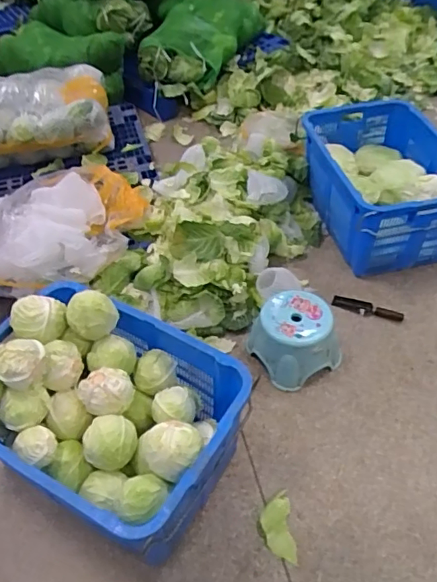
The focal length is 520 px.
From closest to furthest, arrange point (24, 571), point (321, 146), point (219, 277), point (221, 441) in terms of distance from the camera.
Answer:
point (221, 441) → point (24, 571) → point (219, 277) → point (321, 146)

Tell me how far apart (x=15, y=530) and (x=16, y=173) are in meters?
1.468

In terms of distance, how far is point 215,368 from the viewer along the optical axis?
1.317 meters

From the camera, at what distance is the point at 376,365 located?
1679mm

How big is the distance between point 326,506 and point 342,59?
2157mm

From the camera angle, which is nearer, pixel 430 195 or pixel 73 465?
pixel 73 465

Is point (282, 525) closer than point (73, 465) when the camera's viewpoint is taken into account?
No

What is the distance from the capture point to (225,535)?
4.410 feet

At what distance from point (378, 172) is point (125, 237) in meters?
1.011

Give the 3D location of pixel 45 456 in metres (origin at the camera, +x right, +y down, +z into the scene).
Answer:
(-0.403, 0.386, 1.216)

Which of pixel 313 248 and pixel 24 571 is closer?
pixel 24 571

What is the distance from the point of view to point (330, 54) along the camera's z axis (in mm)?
2553

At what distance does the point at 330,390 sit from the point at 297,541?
1.502 feet

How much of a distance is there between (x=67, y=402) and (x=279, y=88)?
1950mm

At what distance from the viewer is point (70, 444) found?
1259mm

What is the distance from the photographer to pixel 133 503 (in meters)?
1.100

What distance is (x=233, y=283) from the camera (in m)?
1.803

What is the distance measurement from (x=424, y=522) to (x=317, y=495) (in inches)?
10.85

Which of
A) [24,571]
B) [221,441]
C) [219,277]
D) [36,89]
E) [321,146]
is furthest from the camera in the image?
[36,89]

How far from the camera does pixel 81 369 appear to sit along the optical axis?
52.29 inches

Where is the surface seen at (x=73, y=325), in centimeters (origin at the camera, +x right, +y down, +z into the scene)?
(-37.1, 8.8, 133.2)

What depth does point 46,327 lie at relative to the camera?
1.315 m

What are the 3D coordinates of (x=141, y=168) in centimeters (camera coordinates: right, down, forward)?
(-33.2, -53.3, 224.0)
